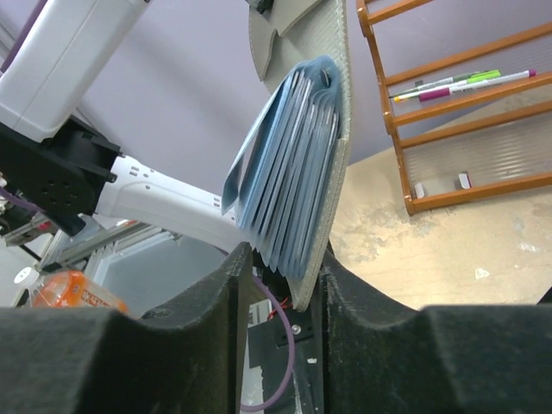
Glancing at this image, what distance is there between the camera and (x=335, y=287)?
3.61 inches

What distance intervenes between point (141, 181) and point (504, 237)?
48.2 centimetres

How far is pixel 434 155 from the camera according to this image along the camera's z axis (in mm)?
625

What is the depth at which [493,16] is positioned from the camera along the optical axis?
0.564m

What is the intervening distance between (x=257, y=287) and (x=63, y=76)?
383 millimetres

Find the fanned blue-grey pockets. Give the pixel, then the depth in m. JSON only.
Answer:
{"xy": [289, 167], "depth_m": 0.104}

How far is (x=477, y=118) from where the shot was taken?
0.635 metres

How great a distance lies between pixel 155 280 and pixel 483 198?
25.16 inches

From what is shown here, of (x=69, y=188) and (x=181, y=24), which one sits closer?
(x=69, y=188)

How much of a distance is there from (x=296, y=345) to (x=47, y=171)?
0.375 meters

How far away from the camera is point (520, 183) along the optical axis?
0.483 m

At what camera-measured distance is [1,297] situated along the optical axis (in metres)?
2.346

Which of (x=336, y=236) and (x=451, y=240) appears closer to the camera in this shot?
(x=451, y=240)

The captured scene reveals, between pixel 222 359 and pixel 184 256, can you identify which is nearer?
pixel 222 359

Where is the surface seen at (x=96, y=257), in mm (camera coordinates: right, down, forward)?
(-499, 123, 903)

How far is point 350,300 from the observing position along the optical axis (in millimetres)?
82

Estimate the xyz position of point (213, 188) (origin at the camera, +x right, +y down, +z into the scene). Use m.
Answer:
(-0.157, -0.053, 0.778)

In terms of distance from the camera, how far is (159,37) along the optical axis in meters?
0.564
